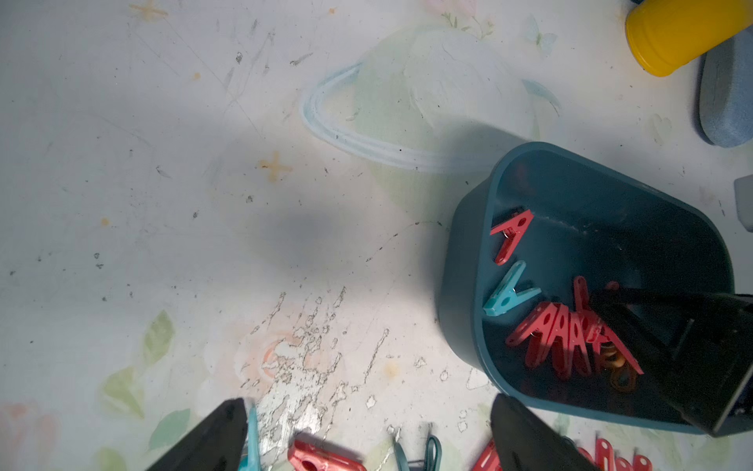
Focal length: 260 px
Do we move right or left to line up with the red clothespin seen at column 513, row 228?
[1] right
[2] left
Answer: 1
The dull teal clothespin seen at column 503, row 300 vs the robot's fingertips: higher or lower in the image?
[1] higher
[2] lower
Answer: 1
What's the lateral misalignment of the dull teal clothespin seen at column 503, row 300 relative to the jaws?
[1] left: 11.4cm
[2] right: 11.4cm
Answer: 2
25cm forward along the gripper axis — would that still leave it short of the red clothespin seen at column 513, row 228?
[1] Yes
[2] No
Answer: 2
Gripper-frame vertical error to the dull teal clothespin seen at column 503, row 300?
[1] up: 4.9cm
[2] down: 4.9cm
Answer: 2
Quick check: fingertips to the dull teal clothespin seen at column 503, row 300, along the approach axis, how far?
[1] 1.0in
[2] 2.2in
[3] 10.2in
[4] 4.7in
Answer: 4
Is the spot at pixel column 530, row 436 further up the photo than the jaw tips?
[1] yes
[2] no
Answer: 2
